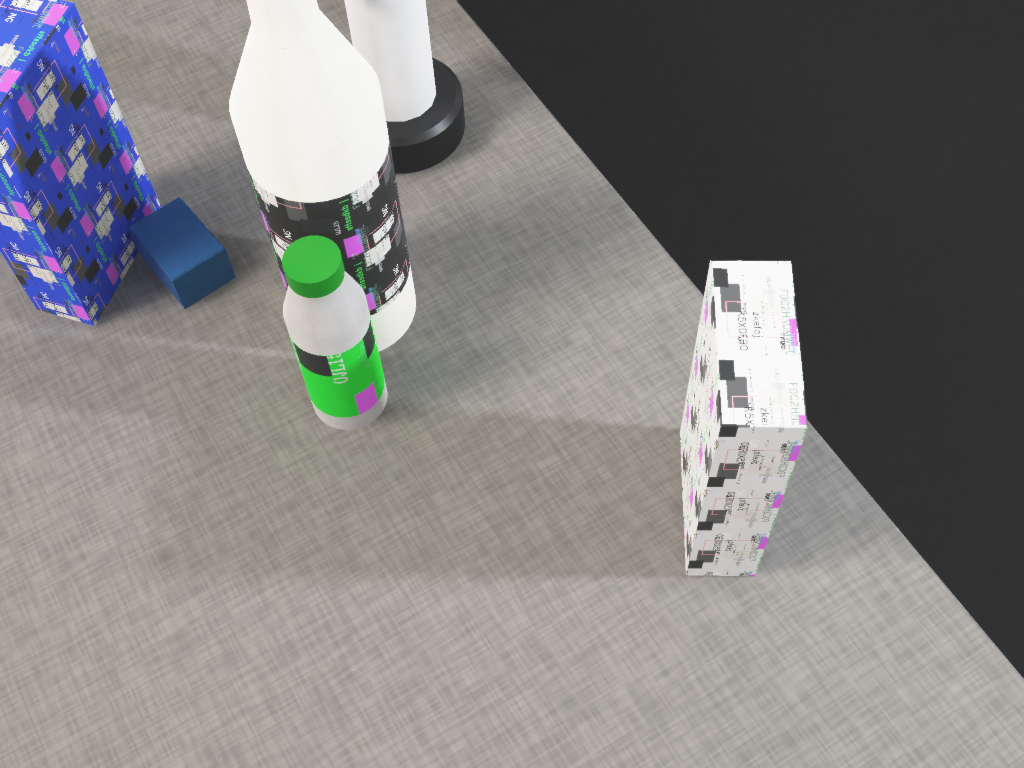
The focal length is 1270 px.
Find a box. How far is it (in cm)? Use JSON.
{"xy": [740, 416], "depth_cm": 55.0}
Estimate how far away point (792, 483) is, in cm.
72.2
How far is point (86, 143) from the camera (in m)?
0.73
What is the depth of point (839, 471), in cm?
72.5
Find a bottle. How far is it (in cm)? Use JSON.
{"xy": [332, 335], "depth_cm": 66.4}
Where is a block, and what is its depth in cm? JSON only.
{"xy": [182, 252], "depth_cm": 77.9}
